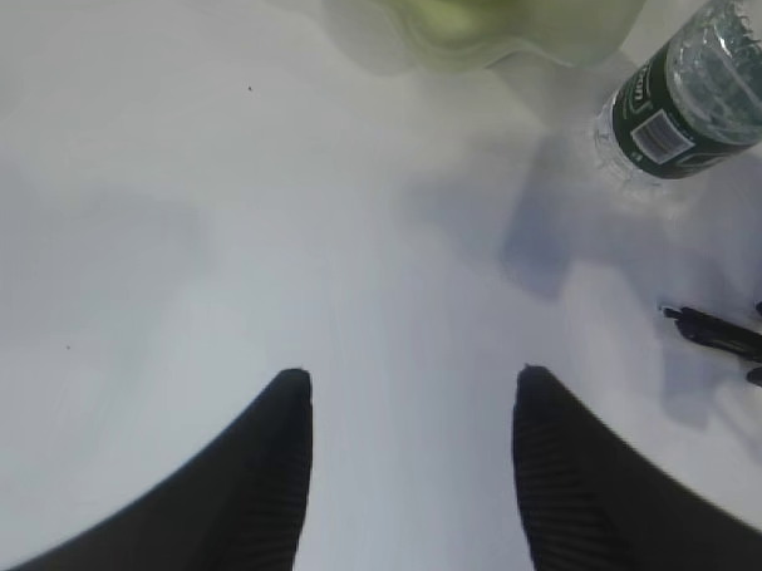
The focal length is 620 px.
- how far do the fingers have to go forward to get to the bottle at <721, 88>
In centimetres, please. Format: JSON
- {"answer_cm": 14.4}
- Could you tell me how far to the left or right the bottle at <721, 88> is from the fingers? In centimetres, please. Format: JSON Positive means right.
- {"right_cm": 11.9}
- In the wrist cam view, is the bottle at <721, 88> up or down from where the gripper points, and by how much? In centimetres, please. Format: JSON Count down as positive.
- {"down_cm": -4.5}
